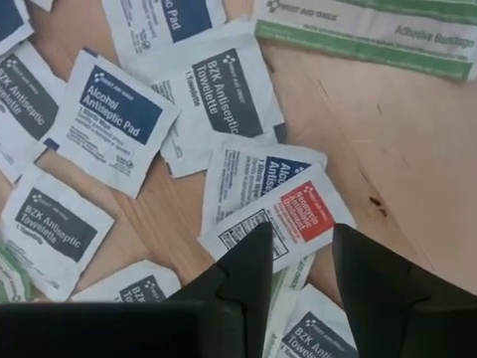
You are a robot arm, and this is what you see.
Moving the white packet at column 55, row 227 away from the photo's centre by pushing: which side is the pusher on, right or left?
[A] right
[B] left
A
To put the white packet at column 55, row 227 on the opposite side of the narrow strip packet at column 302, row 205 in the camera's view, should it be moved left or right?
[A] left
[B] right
B
